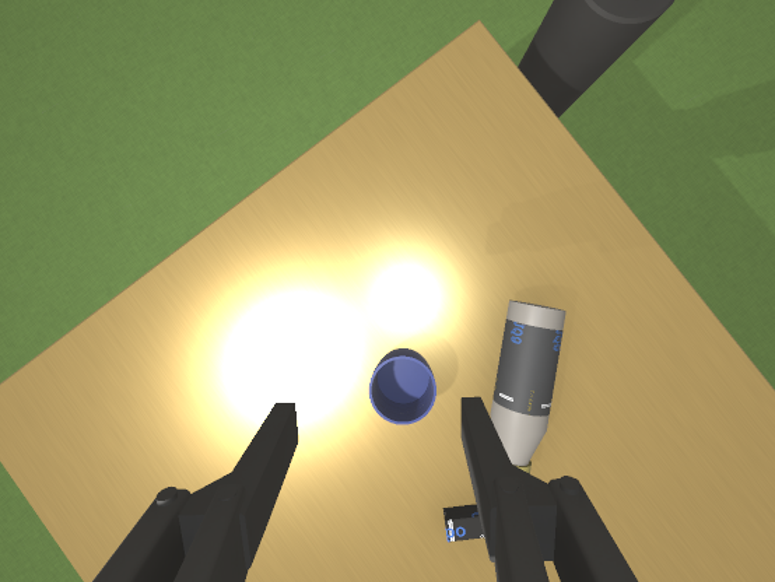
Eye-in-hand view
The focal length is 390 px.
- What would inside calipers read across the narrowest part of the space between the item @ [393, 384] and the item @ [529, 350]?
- ~5 centimetres
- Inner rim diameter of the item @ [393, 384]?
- ~5 centimetres
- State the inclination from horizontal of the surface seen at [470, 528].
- ~0°
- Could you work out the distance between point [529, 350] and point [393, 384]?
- ~12 centimetres
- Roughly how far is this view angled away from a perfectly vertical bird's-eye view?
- ~5°
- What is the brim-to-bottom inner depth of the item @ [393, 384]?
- ~4 centimetres
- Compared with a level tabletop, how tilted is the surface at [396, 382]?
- ~0°
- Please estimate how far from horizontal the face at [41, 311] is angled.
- ~0°
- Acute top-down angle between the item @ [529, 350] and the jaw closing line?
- ~78°
